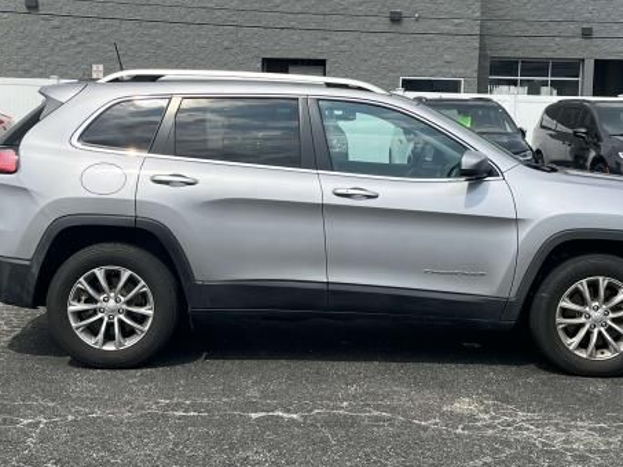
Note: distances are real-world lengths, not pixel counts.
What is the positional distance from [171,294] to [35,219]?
36.1 inches

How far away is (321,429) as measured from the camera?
457 centimetres

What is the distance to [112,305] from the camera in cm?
543

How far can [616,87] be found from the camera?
31.7 meters

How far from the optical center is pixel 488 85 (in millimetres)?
29702

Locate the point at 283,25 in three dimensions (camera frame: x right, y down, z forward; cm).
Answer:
(-84, -636, 2726)

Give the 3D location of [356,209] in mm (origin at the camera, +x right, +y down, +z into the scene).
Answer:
(268, -142, 5277)

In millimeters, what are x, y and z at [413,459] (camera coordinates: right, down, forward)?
(476, 1058, 4191)

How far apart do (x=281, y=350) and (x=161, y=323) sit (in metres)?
0.93

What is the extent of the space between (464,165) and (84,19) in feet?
79.1

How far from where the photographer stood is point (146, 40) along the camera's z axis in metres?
27.3

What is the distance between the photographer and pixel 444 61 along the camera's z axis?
89.8 feet

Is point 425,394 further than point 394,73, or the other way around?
point 394,73

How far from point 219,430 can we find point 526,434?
60.9 inches

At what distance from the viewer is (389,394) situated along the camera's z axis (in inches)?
201

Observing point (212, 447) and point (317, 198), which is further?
point (317, 198)

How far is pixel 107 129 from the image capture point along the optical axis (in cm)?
550

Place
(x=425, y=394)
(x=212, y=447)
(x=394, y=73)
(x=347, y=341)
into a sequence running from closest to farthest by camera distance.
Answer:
1. (x=212, y=447)
2. (x=425, y=394)
3. (x=347, y=341)
4. (x=394, y=73)

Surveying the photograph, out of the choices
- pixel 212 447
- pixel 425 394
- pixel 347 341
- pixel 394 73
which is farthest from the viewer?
pixel 394 73

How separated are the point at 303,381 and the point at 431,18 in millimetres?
23292

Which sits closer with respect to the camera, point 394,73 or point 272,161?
point 272,161

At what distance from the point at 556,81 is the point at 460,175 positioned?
26.3m

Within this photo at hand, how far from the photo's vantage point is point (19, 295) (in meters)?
5.45
